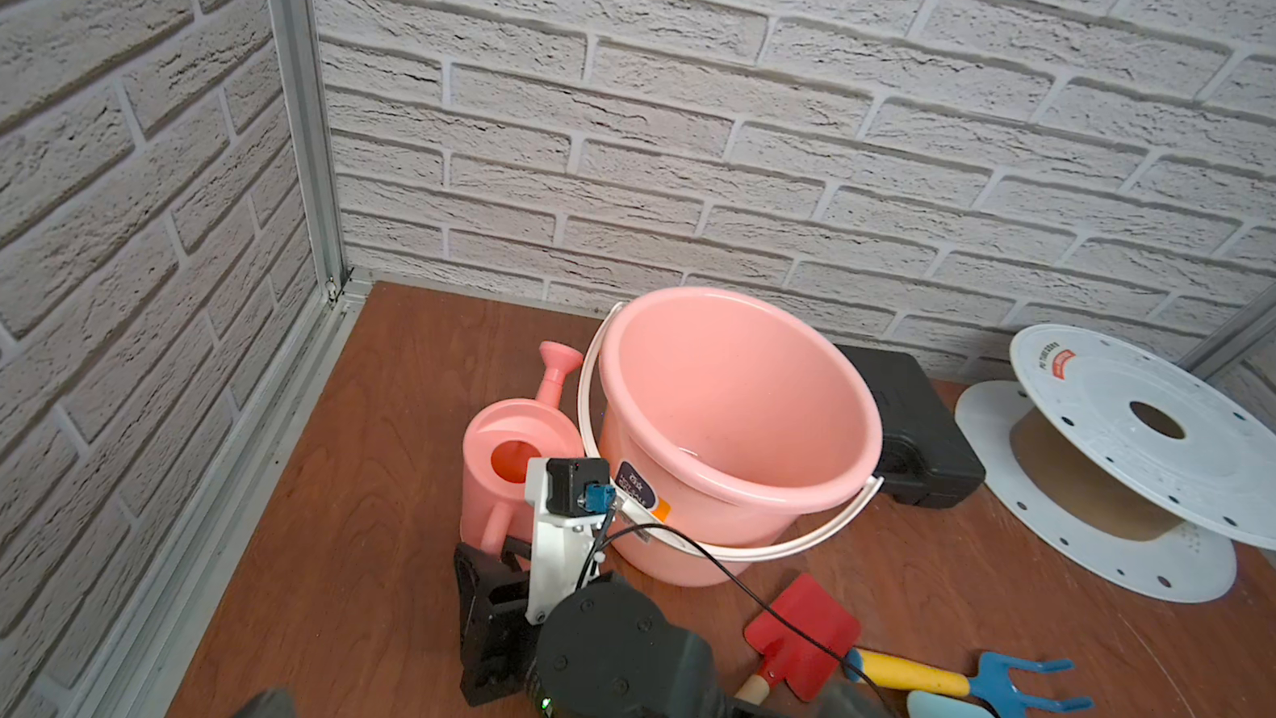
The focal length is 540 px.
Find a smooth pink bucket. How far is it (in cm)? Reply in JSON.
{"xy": [744, 424], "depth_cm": 52.9}
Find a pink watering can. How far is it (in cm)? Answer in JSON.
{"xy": [518, 430], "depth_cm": 44.0}
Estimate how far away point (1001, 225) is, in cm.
65.3
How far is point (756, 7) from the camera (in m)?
0.53
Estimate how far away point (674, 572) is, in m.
0.46
